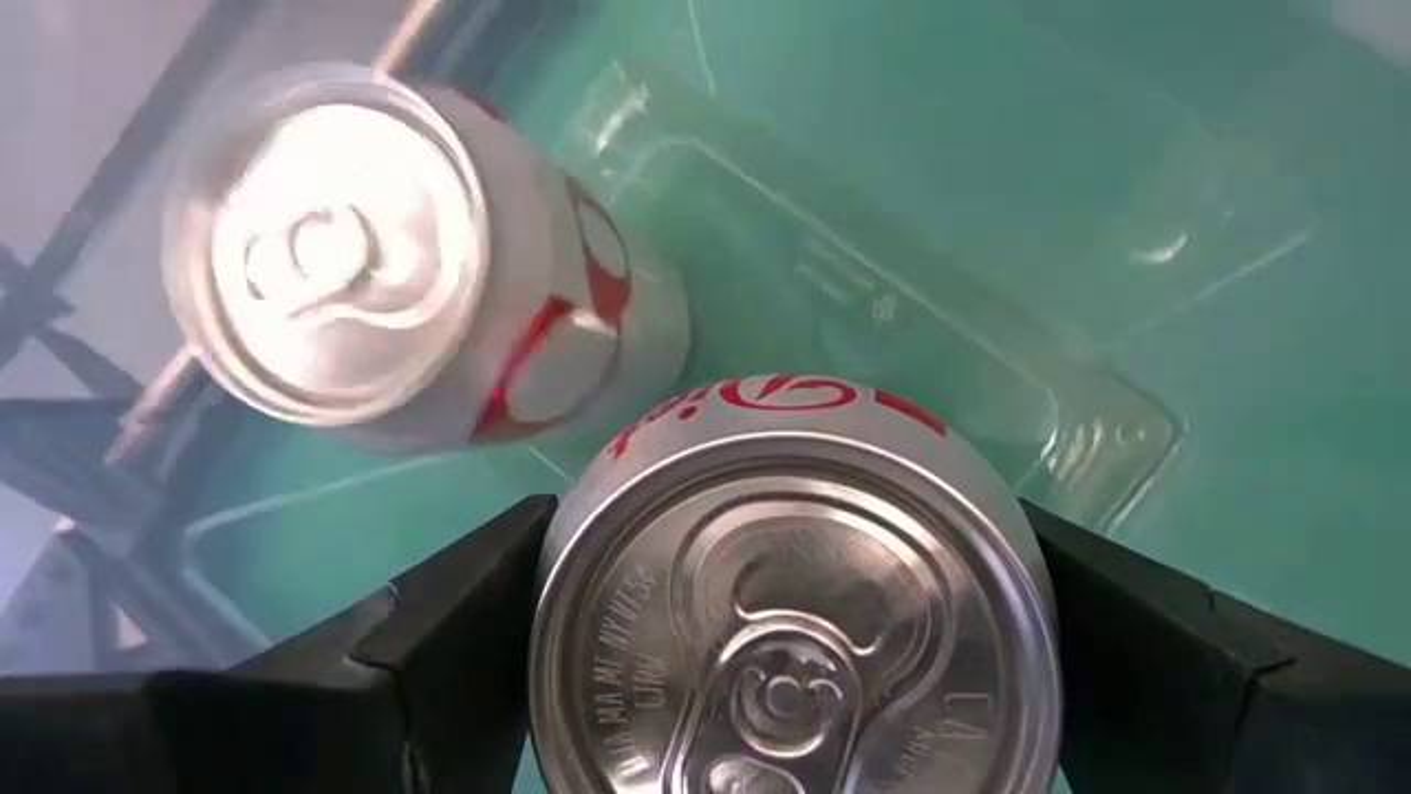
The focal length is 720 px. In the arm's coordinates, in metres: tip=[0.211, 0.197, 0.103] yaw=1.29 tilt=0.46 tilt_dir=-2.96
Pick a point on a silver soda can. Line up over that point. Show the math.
Silver soda can: at (794, 607)
Spot straight below the gripper: (777, 528)
Offset right in the picture ≈ 0.006 m
Offset up in the picture ≈ -0.006 m
Picture right, in the arm's axes = (cos(yaw), sin(yaw)) = (cos(1.29), sin(1.29)) = (0.277, 0.961)
Picture up, in the arm's axes = (-sin(yaw), cos(yaw)) = (-0.961, 0.277)
Move = offset right × picture right + offset up × picture up = 0.006 × (0.277, 0.961) + (-0.006) × (-0.961, 0.277) = (0.007, 0.004) m
New position = tip + move = (0.211, 0.197) + (0.007, 0.004) = (0.218, 0.201) m
Distance to move = √(0.007² + 0.004²) = 0.008 m
Already lined up (within 0.02 m)? 0.008 < 0.02, so yes
